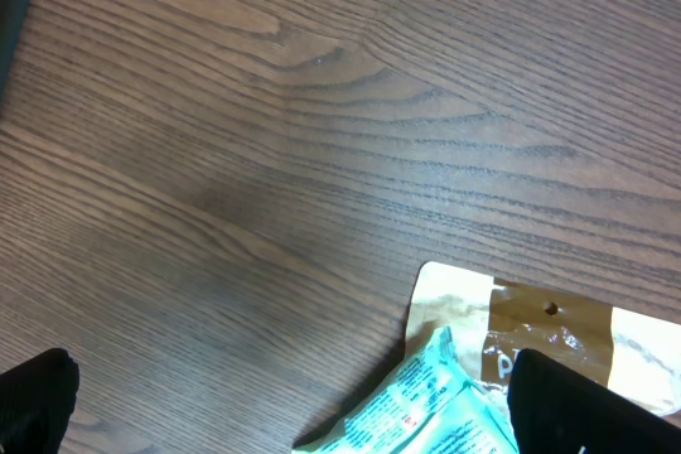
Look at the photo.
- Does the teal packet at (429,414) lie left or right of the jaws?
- right
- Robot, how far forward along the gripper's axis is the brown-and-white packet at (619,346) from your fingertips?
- 112 mm
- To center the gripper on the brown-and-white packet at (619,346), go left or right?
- right
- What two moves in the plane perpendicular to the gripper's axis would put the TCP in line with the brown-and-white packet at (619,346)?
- right by 196 mm, down by 94 mm
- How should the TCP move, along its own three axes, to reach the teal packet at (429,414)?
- right by 79 mm, down by 117 mm, forward by 85 mm
